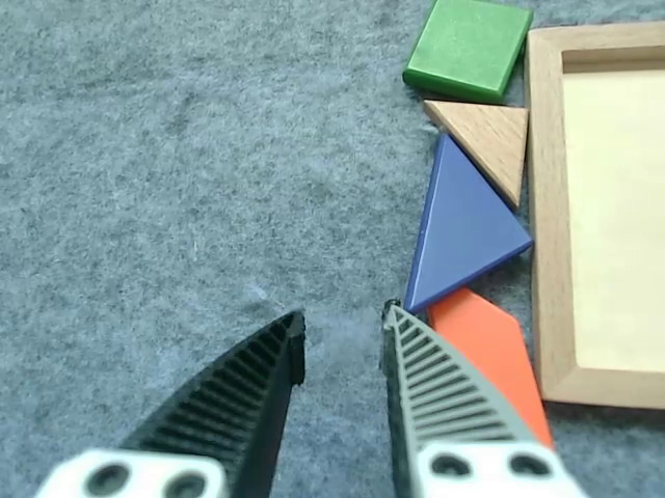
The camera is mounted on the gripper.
Depth of the spot at pixel <90, 164> from the viewer in centimetres?
=> Approximately 19.4 centimeters.
If I drew a straight line from the blue triangle at <462, 229> to the spot at pixel <403, 289>, how long would it be in centimetres?
=> Approximately 2.8 centimeters.
Estimate how far from the lens the green square at <468, 47> is. Use centimetres.
=> Approximately 16.1 centimeters.
From the spot at pixel <90, 164>, how far is the square wooden tray at <548, 229> in centimetres?
=> Approximately 17.5 centimeters.
Say the depth of the blue triangle at <462, 229>. Use centimetres.
=> Approximately 14.3 centimeters.
If I'm looking through this camera, how far away is the tan triangle at <483, 129> in centimetres?
=> Approximately 15.3 centimeters.
What's the distance from my viewpoint to the spot at pixel <283, 387> in centimetres?
=> Approximately 11.2 centimeters.
I'd like the distance from the camera to the square wooden tray at <548, 229>. Use centimetres.
=> Approximately 14.2 centimeters.
